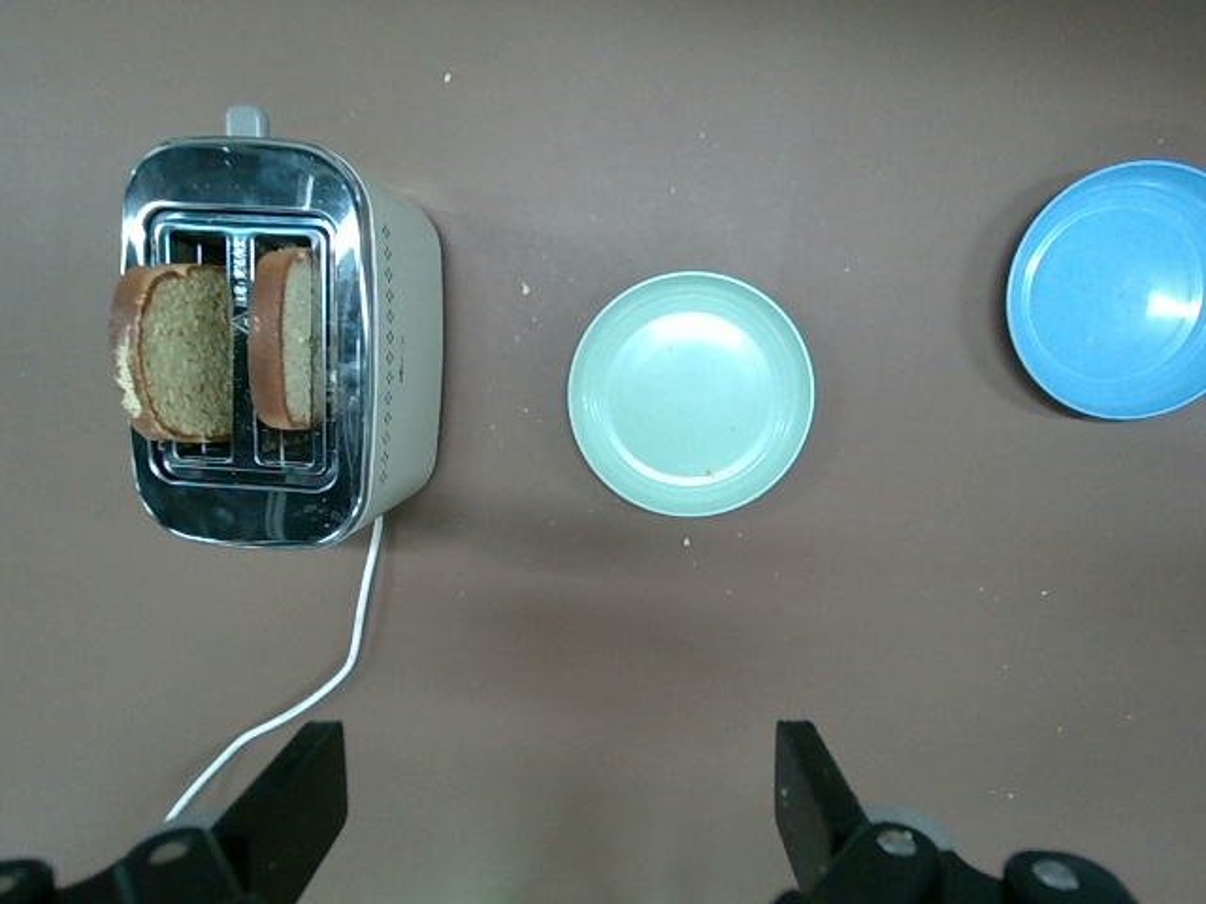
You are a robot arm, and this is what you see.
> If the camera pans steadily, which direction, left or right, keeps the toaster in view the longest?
Left
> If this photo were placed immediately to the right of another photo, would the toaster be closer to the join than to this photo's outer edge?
Yes
